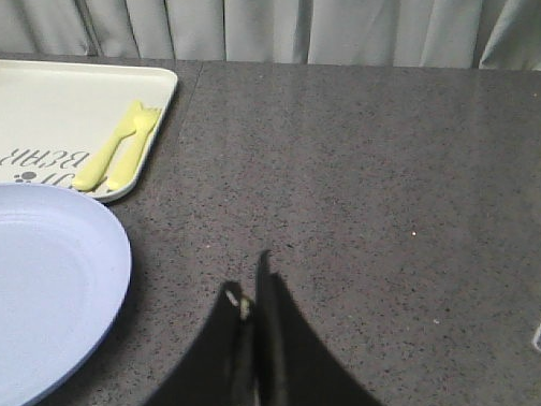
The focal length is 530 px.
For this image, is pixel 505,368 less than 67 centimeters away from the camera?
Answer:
yes
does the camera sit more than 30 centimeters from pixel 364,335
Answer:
yes
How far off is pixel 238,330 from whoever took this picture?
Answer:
9 centimeters
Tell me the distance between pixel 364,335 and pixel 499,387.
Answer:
9 centimeters
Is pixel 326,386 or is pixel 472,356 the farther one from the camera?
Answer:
pixel 472,356
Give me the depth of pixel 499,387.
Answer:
35 centimeters
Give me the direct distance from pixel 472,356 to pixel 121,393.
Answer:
23 centimeters
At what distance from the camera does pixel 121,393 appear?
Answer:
34 centimeters
